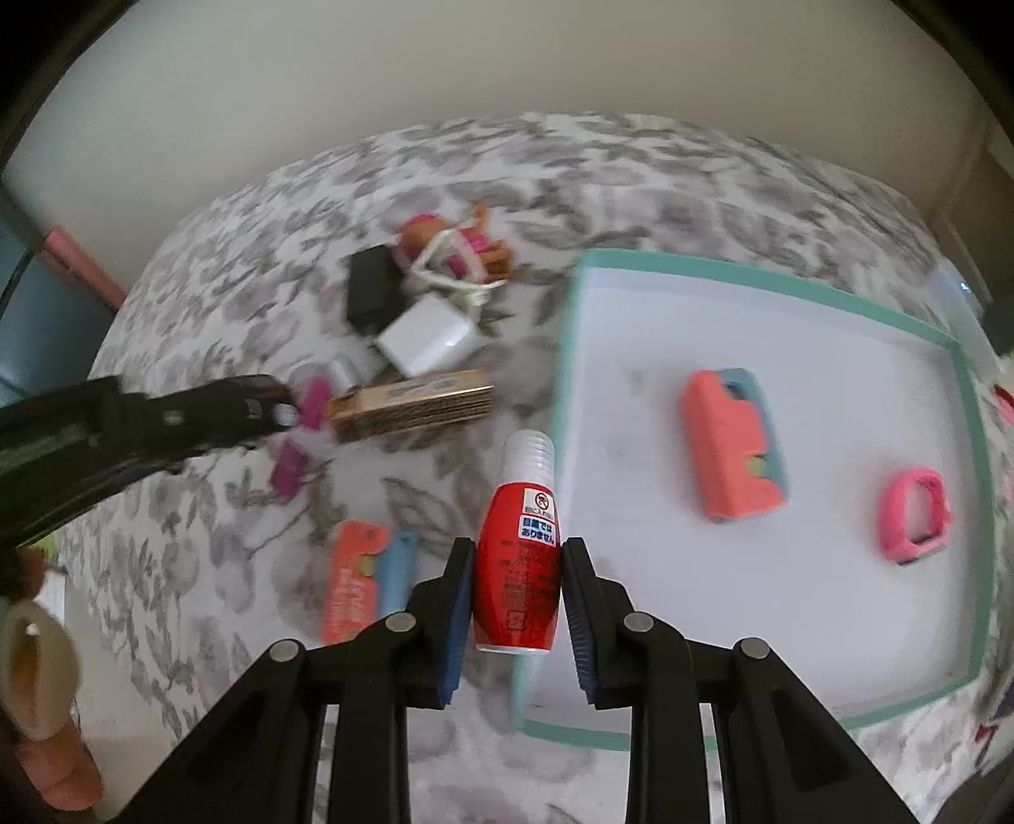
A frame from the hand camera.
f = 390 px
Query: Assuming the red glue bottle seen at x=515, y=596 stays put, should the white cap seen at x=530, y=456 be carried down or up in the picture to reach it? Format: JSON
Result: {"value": "down"}
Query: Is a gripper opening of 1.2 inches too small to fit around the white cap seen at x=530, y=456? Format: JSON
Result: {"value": false}
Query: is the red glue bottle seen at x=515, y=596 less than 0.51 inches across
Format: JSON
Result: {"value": false}
